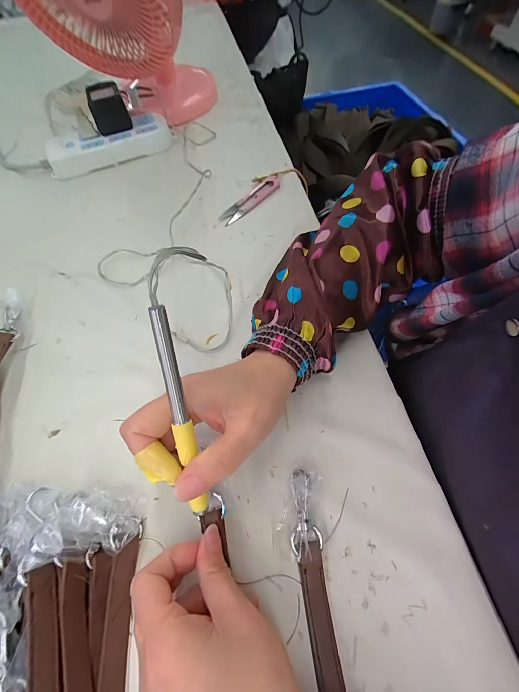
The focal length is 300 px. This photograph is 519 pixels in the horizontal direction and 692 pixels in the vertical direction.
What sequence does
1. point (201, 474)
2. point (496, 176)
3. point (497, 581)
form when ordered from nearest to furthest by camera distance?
point (201, 474)
point (497, 581)
point (496, 176)

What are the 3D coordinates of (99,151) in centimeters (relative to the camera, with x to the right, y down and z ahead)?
(-24.0, -29.2, 44.6)

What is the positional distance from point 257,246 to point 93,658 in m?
0.372

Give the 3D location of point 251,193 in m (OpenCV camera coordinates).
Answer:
(-0.011, -0.205, 0.397)

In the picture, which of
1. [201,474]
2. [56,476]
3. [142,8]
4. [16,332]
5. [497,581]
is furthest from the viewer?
[142,8]

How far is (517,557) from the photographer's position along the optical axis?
0.561 feet

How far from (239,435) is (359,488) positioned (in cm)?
12.0

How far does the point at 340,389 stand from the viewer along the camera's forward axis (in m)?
0.262

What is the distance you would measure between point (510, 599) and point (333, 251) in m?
0.259

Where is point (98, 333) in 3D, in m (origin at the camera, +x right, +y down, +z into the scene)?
(-0.170, -0.013, 0.312)

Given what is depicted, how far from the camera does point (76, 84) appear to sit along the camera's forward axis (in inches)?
23.46

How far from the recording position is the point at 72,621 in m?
0.181

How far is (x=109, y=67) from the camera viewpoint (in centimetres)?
46.0

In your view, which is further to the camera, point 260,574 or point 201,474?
point 260,574

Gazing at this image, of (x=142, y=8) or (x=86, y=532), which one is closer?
(x=86, y=532)

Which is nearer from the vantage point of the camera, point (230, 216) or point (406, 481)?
point (406, 481)

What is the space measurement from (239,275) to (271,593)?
0.280m

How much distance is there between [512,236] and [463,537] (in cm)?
21.1

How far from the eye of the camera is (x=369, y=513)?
0.217 meters

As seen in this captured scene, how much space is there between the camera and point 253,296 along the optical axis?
0.320 metres

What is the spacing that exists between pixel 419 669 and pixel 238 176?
51.7 cm

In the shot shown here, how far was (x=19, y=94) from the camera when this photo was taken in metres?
0.596

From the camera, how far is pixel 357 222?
0.255m
